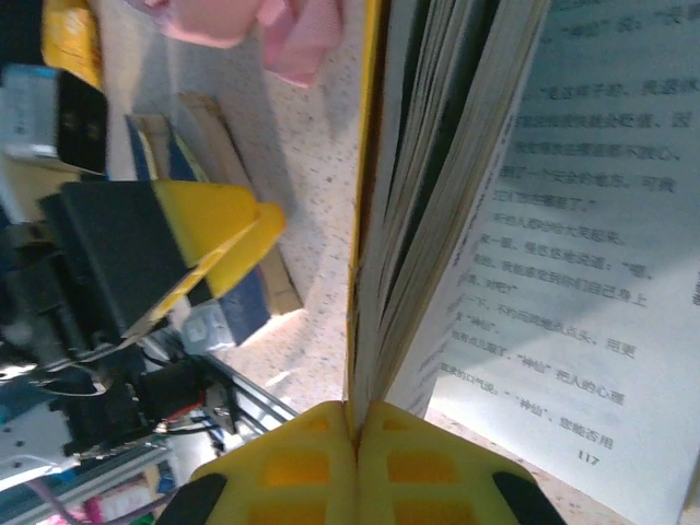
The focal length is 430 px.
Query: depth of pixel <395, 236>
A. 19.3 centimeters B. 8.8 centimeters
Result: B
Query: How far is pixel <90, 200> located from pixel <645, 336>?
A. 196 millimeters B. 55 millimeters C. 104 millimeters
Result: A
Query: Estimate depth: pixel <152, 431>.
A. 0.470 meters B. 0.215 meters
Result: A
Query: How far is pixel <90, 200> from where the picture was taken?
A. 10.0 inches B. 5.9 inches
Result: B
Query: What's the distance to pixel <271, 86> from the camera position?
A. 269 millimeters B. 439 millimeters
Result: A
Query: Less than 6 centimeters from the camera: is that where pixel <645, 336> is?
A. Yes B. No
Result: B
